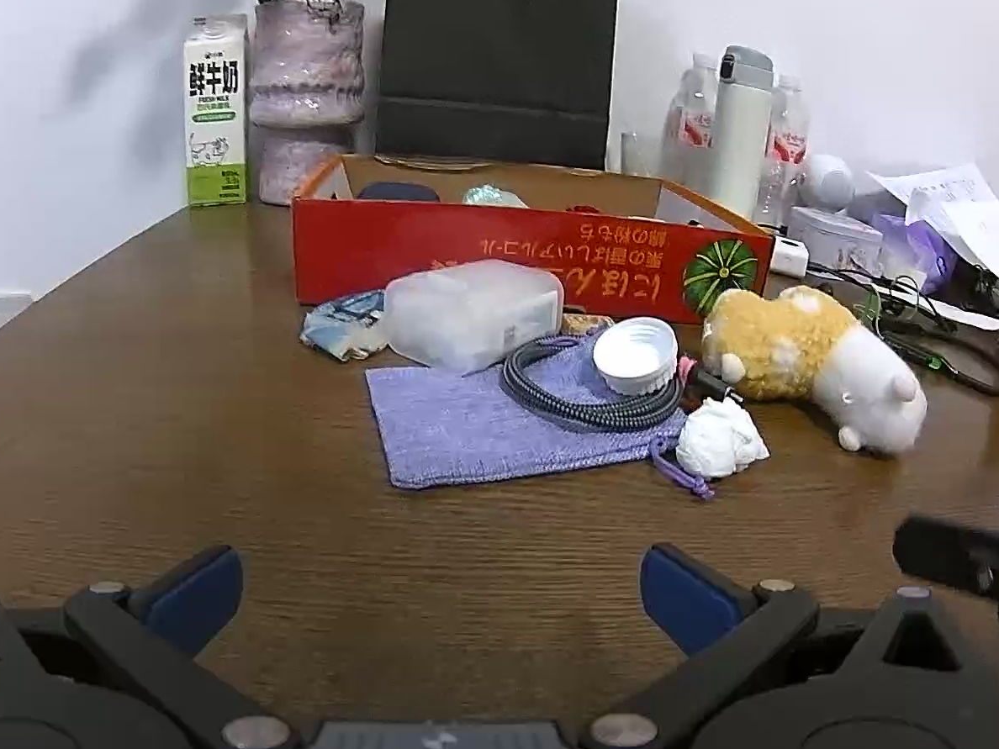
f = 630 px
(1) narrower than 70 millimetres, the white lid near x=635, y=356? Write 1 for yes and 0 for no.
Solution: 1
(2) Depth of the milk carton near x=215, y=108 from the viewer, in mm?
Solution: approx. 632 millimetres
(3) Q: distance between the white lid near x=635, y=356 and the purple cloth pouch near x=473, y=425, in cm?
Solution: approx. 8.6 centimetres
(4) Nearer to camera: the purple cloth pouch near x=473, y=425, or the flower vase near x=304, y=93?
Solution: the purple cloth pouch
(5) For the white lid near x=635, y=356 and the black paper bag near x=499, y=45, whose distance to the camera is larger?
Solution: the black paper bag
